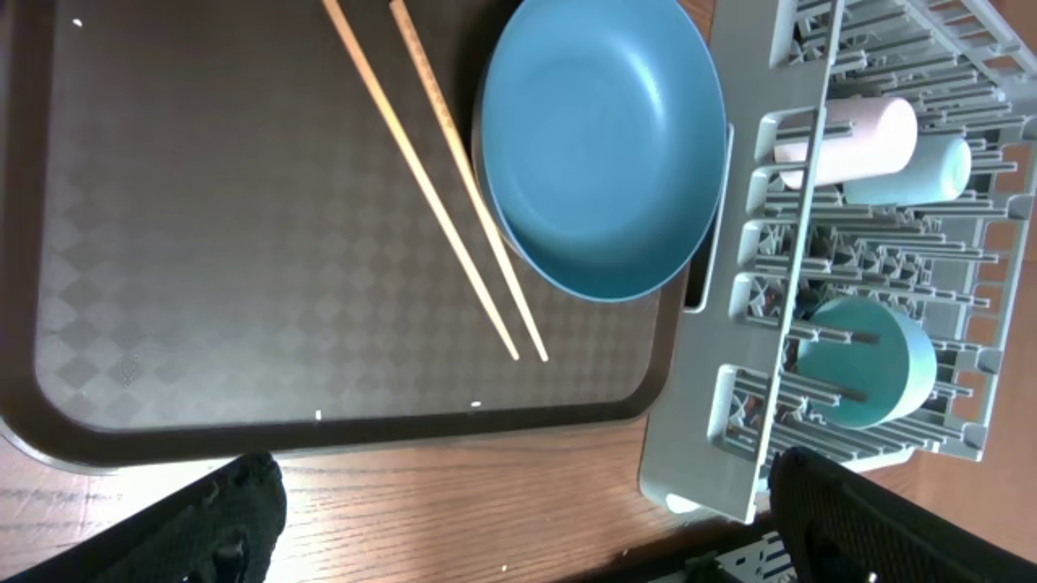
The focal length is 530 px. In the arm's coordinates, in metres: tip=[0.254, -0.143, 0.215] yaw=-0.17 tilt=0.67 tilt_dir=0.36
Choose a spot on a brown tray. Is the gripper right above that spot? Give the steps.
Brown tray: at (238, 297)
Spot straight below the gripper: (282, 306)
Gap right in the image ≈ -0.020 m
Gap up in the image ≈ 0.007 m
Image right, in the arm's axes = (cos(yaw), sin(yaw)) = (cos(-0.17), sin(-0.17)) = (0.986, -0.169)
Image up, in the arm's axes = (-sin(yaw), cos(yaw)) = (0.169, 0.986)
Move = gap right × image right + gap up × image up = -0.020 × (0.986, -0.169) + 0.007 × (0.169, 0.986) = (-0.019, 0.010) m
Goal = tip + move = (0.254, -0.143) + (-0.019, 0.010) = (0.235, -0.133) m
Length of the move = √((-0.019)² + 0.010²) = 0.021 m
Lined up (within 0.02 m)? 0.021 ≥ 0.02, so no
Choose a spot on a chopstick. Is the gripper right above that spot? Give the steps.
Chopstick: at (365, 67)
Spot straight below the gripper: (282, 306)
Gap right in the image ≈ 0.048 m
Gap up in the image ≈ 0.129 m
Image right, in the arm's axes = (cos(yaw), sin(yaw)) = (cos(-0.17), sin(-0.17)) = (0.986, -0.169)
Image up, in the arm's axes = (-sin(yaw), cos(yaw)) = (0.169, 0.986)
Move = gap right × image right + gap up × image up = 0.048 × (0.986, -0.169) + 0.129 × (0.169, 0.986) = (0.069, 0.119) m
Goal = tip + move = (0.254, -0.143) + (0.069, 0.119) = (0.323, -0.024) m
Length of the move = √(0.069² + 0.119²) = 0.138 m
Lined up (within 0.02 m)? 0.138 ≥ 0.02, so no
